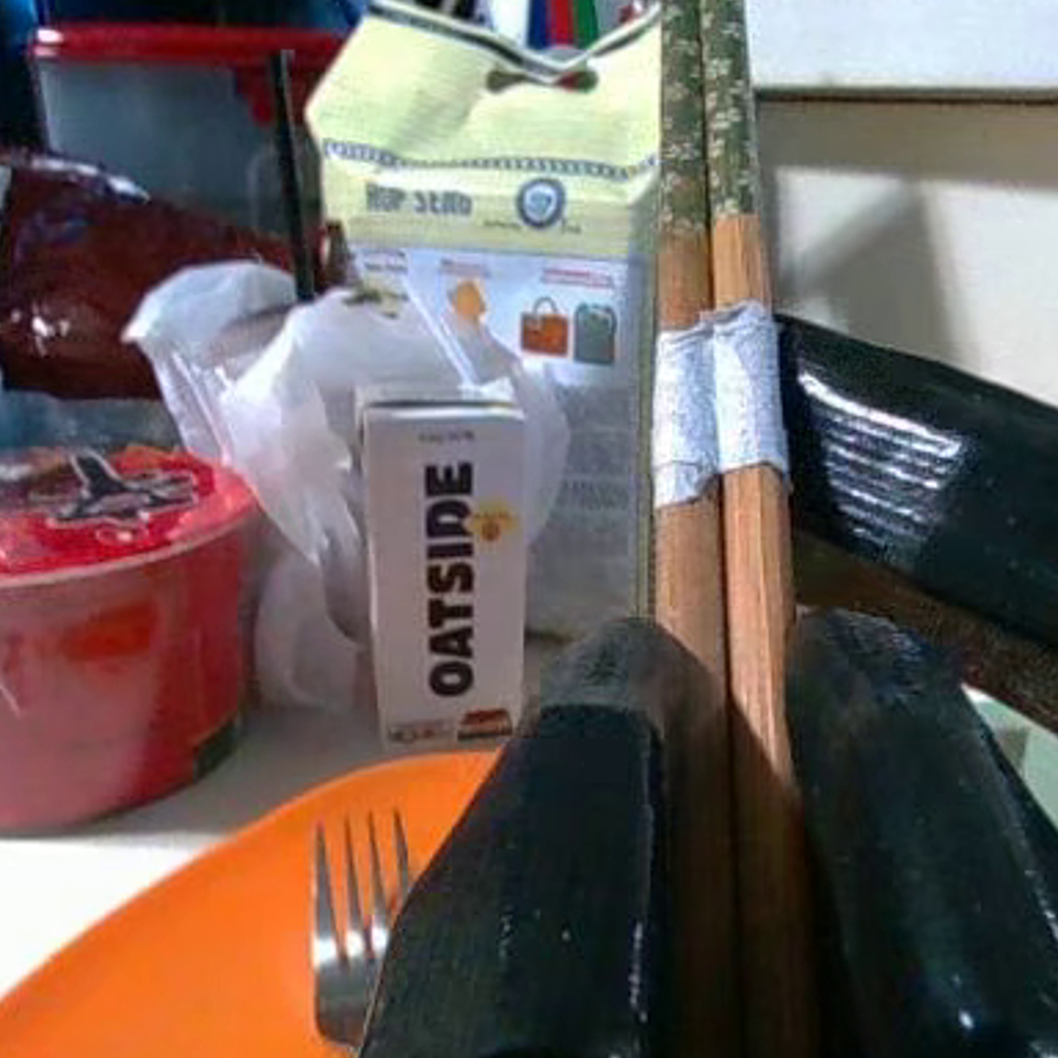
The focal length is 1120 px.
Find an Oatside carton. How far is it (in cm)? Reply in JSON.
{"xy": [442, 563], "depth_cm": 33.3}
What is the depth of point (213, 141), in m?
0.44
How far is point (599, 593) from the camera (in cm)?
41.2
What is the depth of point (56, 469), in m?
0.35
